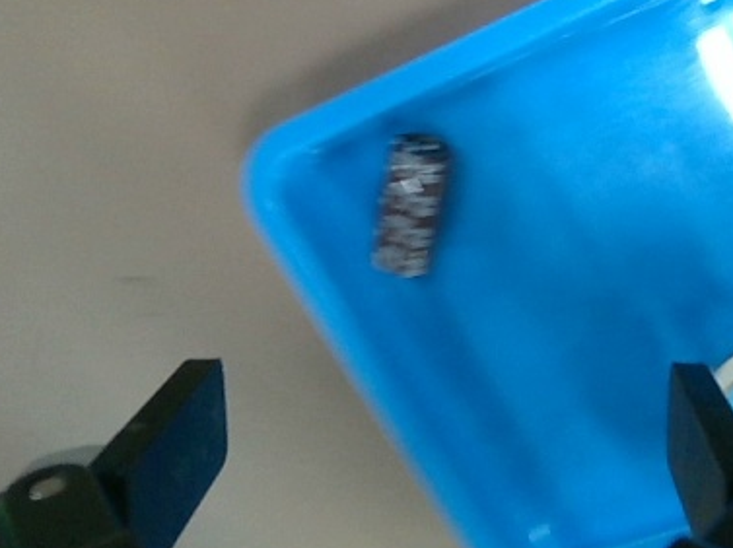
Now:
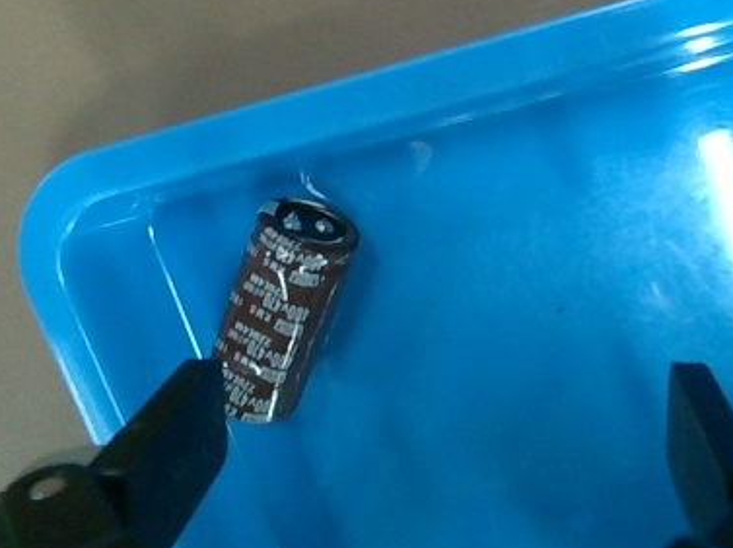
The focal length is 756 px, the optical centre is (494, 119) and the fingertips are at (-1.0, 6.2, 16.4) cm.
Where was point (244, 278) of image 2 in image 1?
[385, 187]
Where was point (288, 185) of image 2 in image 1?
[403, 125]
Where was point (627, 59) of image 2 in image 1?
[598, 11]
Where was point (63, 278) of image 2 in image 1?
[276, 208]
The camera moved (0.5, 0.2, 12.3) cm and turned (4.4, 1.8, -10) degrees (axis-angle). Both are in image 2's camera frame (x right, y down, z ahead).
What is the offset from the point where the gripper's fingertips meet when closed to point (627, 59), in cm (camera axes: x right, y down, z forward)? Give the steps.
Match in image 1: (598, 11)
Lens distortion: small
Corrected for the turn = (598, 11) rotated by (-4.4, -1.8, 10) degrees = (585, 87)
Parallax in x = 585 − 627 = -42 px
Pixels from centre = 585 − 494 = 91 px
Depth = (focal length × move right − pixels from centre × move ahead) ÷ parallax = (756 × 0.5 − 91 × 12.3) ÷ (-42) = (378 − 1119.3) ÷ (-42) = -741.3 ÷ (-42) = 17.6 cm
Right of the camera = (x − centre x) × depth ÷ focal length = (627 − 494) × 17.6 ÷ 756 = 3.1 cm
Down from the camera = (y − centre y) × depth ÷ focal length = (59 − 119) × 17.6 ÷ 756 = -1.4 cm
From the fingertips = (right, down, depth) − fingertips = (3.1, -1.4, 17.6) − (-1.0, 6.2, 16.4) = (4.1, -7.6, 1.2) cm
Would closing now pinch that exact spot? no
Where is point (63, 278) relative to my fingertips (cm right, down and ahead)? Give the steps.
Match in image 1: (276, 208)
Lens distortion: small
Corrected for the turn = (276, 208) rotated by (-4.4, -1.8, 10) degrees = (230, 226)
Parallax in x = 230 − 63 = 167 px
Pixels from centre = 230 − 494 = -264 px
Depth = (focal length × move right − pixels from centre × move ahead) ÷ parallax = (756 × 0.5 − (-264) × 12.3) ÷ 167 = (378 − (-3247.2)) ÷ 167 = 3625.2 ÷ 167 = 21.7 cm
Right of the camera = (x − centre x) × depth ÷ focal length = (63 − 494) × 21.7 ÷ 756 = -12.4 cm
Down from the camera = (y − centre y) × depth ÷ focal length = (278 − 119) × 21.7 ÷ 756 = 4.6 cm
From the fingertips = (right, down, depth) − fingertips = (-12.4, 4.6, 21.7) − (-1.0, 6.2, 16.4) = (-11.4, -1.6, 5.3) cm
Would closing now pinch that exact spot? no
